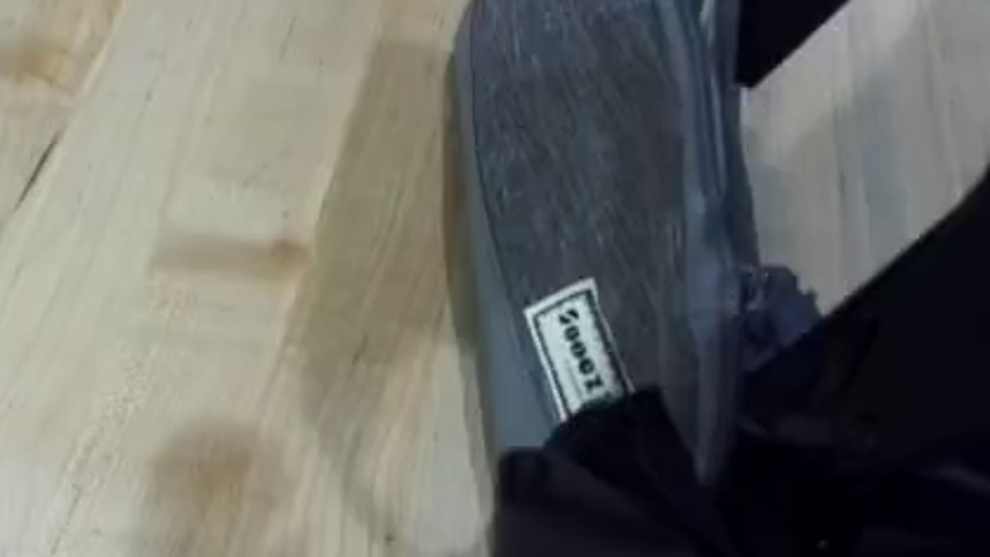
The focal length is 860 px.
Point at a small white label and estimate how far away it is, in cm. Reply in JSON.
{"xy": [570, 331], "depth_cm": 21.9}
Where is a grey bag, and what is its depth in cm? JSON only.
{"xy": [613, 246], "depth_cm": 21.6}
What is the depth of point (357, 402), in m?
0.25
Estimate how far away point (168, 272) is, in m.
0.26
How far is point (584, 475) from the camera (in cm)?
15.4
